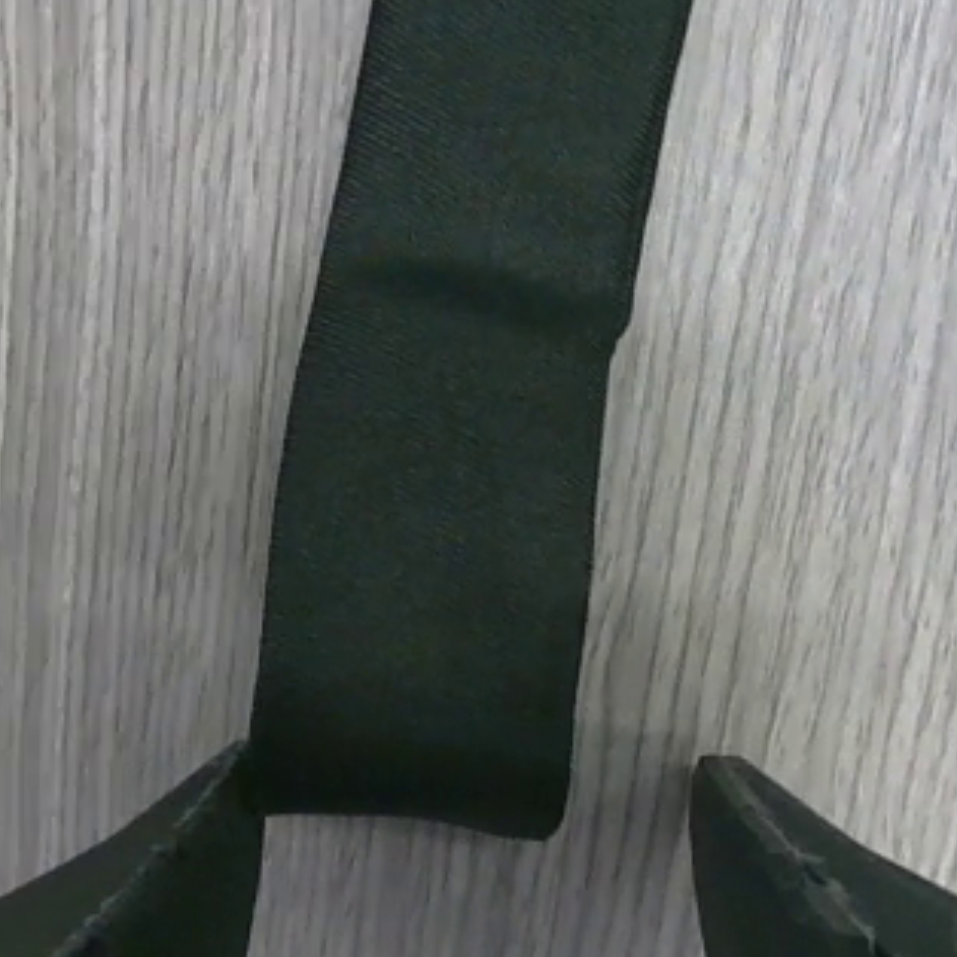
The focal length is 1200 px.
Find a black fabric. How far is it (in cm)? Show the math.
Position in the image: (476, 269)
Opposite edges: (313, 323), (605, 370)
Apparent span = √((605 − 313)² + (370 − 323)²) = 296 px
True span ≈ 3.5 cm
Distance = focal length × true span / apparent span = 1200 × 3.5 / 296 = 14.2 cm
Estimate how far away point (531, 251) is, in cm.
14.1
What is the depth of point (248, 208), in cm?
14.3
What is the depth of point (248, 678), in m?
0.15
